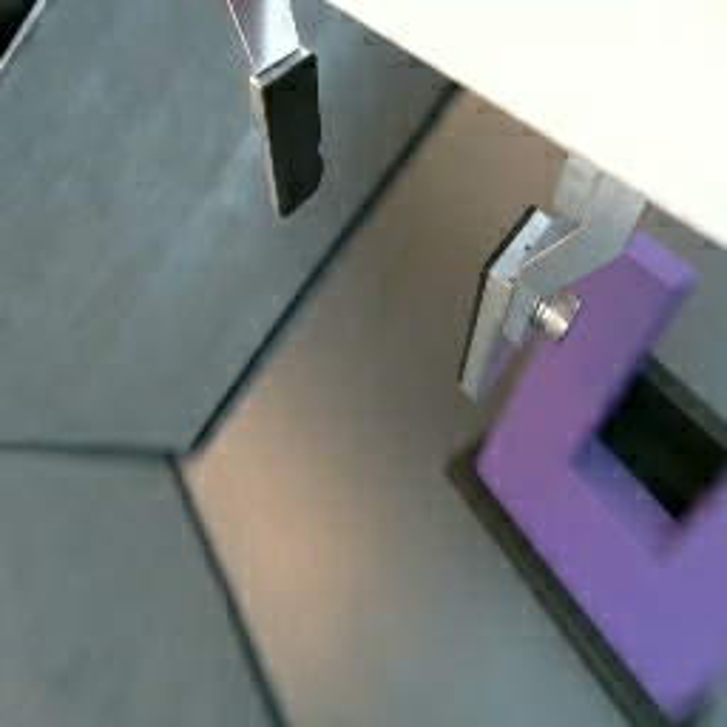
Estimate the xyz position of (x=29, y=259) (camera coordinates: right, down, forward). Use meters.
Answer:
(-0.214, -0.051, 0.289)

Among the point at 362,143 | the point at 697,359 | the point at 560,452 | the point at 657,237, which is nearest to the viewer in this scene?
the point at 560,452

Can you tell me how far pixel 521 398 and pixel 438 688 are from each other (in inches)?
4.85

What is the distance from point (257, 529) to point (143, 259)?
156 mm

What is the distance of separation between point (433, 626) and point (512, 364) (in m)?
0.12

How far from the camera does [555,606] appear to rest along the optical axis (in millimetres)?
182

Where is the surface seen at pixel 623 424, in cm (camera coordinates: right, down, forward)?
(12.0, 2.1, 19.7)

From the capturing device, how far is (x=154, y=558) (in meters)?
0.29

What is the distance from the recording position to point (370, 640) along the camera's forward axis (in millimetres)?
245

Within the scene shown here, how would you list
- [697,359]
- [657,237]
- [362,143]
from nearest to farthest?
1. [697,359]
2. [657,237]
3. [362,143]

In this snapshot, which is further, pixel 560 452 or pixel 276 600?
pixel 276 600

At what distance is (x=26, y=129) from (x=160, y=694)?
10.61 inches

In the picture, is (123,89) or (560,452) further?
(123,89)

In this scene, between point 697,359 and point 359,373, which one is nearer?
point 697,359

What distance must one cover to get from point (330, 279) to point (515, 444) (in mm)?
164

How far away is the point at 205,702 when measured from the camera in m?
0.25

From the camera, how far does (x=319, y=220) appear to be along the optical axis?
30.8 centimetres

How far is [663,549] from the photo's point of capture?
164mm

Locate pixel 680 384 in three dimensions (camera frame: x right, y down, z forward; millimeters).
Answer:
(128, 6, 173)

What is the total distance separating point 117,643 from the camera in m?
0.25

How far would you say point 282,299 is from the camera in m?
0.31

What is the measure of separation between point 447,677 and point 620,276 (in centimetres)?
16.7

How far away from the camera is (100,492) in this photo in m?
0.30
